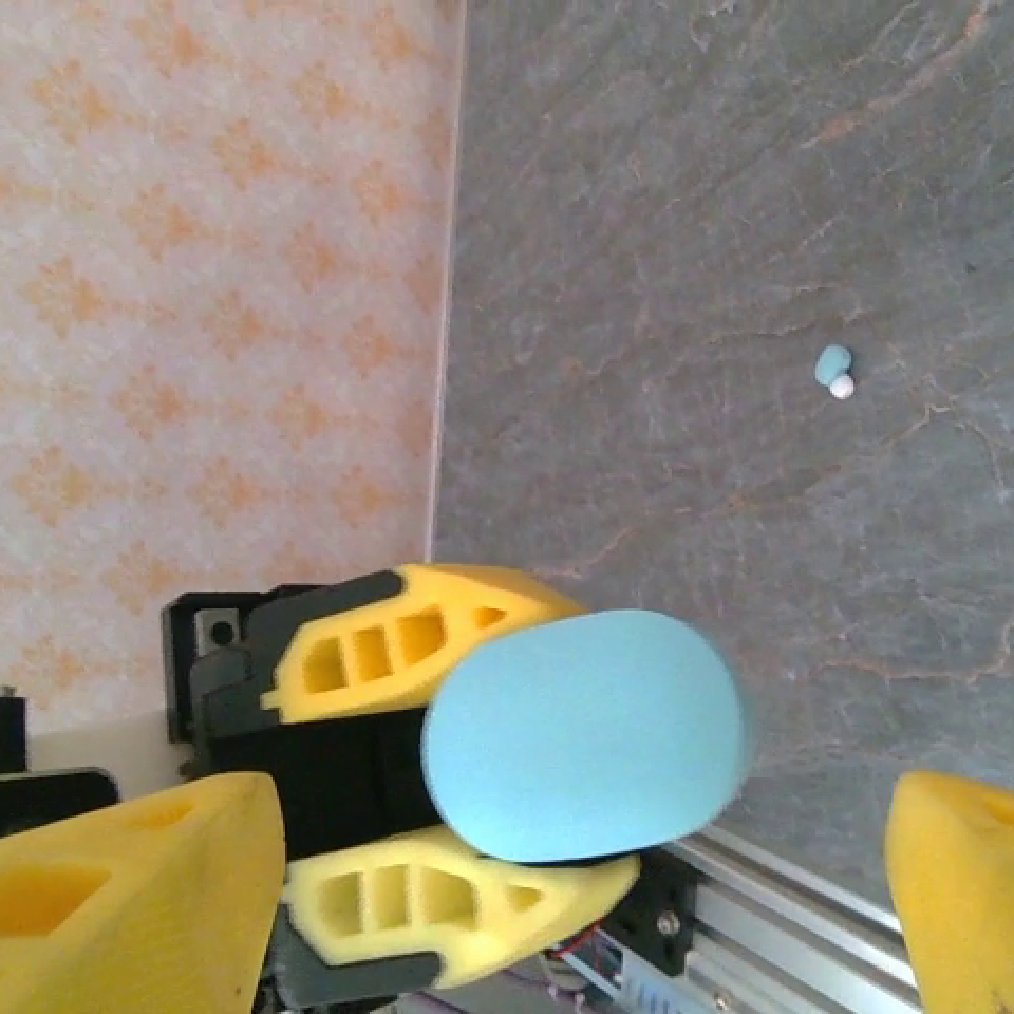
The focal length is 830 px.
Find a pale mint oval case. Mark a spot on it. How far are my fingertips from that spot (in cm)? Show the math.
Where the fingertips would meet: pixel (584, 810), depth ≈ 9.3 cm
Pale mint oval case: pixel (584, 738), depth ≈ 13.5 cm
Ahead = object depth − fingertip depth = 13.5 − 9.3 = 4.2 cm
Right of the fingertips ≈ 0.0 cm
Down from the fingertips ≈ 0.4 cm
Straight-line distance = √(ahead² + right² + down²) = √(4.2² + 0.0² + 0.4²) = 4.2 cm
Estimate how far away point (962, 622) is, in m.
0.38
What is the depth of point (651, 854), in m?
0.52
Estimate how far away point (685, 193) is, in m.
0.52
